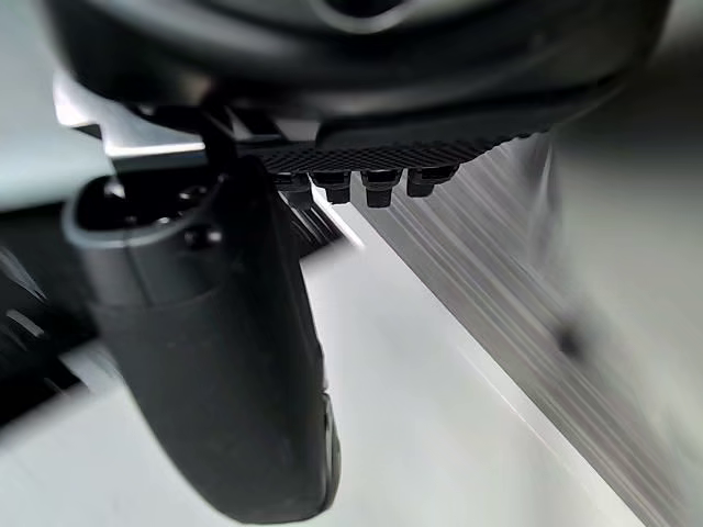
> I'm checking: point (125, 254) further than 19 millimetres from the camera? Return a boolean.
true
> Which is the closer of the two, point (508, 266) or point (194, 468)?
point (194, 468)
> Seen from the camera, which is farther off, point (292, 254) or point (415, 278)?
point (415, 278)
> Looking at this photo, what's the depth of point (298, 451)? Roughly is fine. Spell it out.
sixty-three millimetres
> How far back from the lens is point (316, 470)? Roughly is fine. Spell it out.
sixty-eight millimetres
